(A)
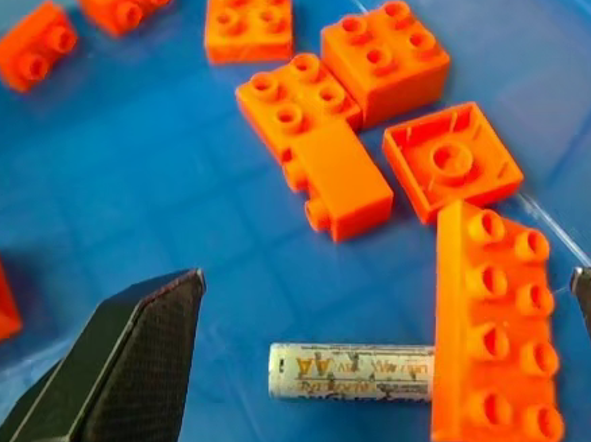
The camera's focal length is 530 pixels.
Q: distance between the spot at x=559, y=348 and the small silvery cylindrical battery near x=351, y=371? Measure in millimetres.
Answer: 58
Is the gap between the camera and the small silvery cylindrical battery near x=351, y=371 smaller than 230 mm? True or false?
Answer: true
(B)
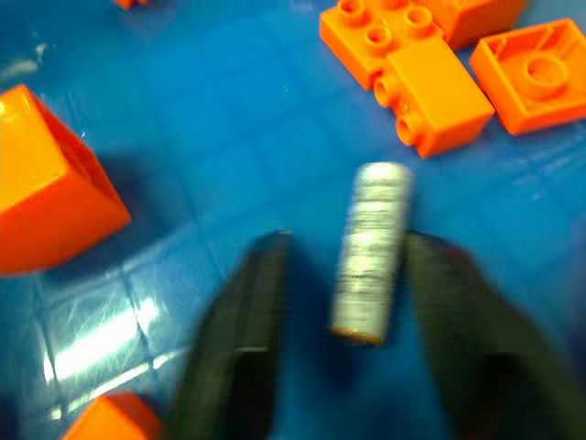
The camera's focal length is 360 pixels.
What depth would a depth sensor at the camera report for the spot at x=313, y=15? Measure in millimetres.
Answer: 146
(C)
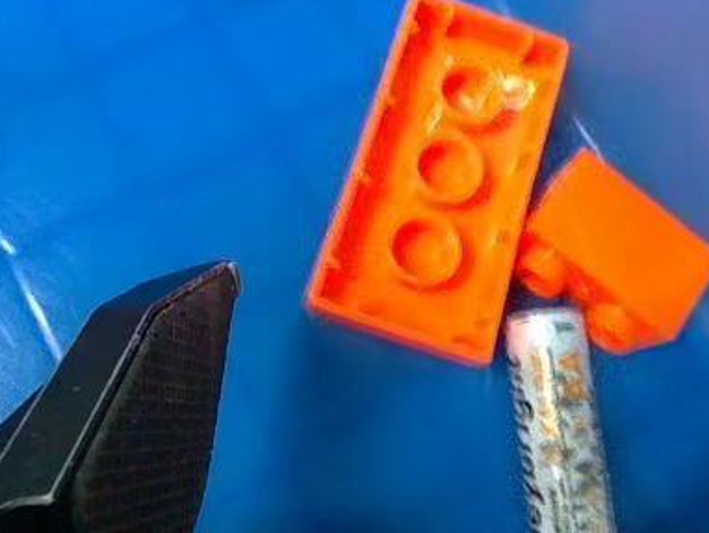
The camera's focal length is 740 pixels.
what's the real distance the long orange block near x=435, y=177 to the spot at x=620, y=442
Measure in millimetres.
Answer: 55
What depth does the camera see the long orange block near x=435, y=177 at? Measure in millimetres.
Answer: 124
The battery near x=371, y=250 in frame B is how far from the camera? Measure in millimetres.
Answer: 97
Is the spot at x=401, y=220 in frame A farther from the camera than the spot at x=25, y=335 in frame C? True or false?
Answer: true
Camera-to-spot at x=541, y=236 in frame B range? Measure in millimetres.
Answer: 110
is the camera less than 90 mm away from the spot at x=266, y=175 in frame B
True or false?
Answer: false
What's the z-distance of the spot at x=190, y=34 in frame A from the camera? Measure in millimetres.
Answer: 208
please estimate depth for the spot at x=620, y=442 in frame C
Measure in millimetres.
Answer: 124
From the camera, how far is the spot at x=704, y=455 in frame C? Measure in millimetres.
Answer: 126
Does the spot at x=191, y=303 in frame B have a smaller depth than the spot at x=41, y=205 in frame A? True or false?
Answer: true
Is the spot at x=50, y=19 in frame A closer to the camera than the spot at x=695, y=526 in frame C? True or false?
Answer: false
